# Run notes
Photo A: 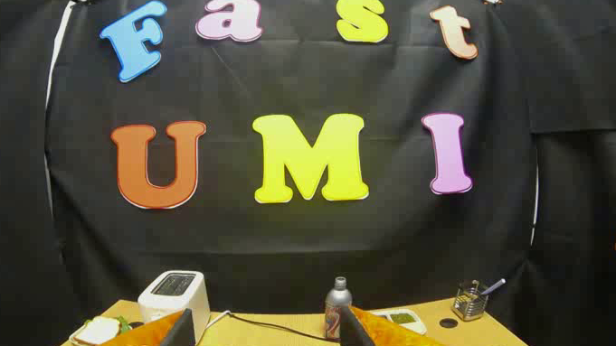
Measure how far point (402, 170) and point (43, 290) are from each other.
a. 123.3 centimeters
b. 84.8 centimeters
a
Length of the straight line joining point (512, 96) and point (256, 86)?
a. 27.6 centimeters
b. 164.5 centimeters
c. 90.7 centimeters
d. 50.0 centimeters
c
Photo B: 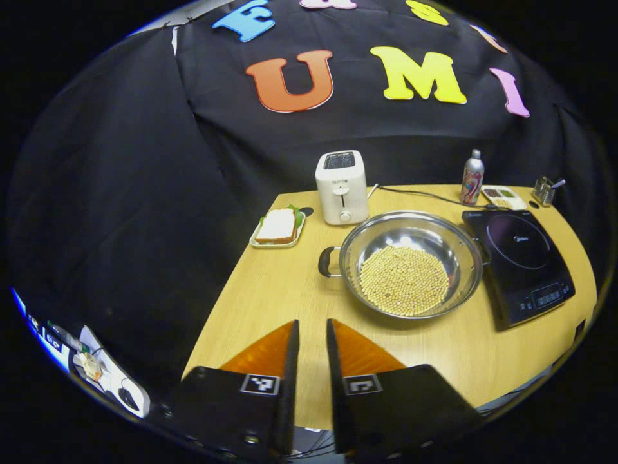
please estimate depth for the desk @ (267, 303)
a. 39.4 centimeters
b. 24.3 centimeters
a
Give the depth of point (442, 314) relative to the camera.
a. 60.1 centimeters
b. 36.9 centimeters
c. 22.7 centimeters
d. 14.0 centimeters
c
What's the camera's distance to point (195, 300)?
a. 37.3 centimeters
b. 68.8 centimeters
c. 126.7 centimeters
b
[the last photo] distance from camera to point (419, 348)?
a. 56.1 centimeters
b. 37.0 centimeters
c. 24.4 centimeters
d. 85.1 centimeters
c
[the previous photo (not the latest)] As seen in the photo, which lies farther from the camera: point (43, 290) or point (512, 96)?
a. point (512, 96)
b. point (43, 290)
a
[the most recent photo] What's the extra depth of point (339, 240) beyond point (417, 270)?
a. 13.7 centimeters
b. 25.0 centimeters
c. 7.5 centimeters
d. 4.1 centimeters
a
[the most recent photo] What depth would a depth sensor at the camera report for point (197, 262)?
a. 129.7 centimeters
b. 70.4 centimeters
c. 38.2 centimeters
b
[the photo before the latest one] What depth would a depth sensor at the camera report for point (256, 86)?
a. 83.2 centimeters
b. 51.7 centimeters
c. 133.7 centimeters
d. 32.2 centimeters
a
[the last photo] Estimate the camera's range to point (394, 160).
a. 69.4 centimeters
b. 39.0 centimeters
a
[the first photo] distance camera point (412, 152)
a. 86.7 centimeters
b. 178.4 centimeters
a
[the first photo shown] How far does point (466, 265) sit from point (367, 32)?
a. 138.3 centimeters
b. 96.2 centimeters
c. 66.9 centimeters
b
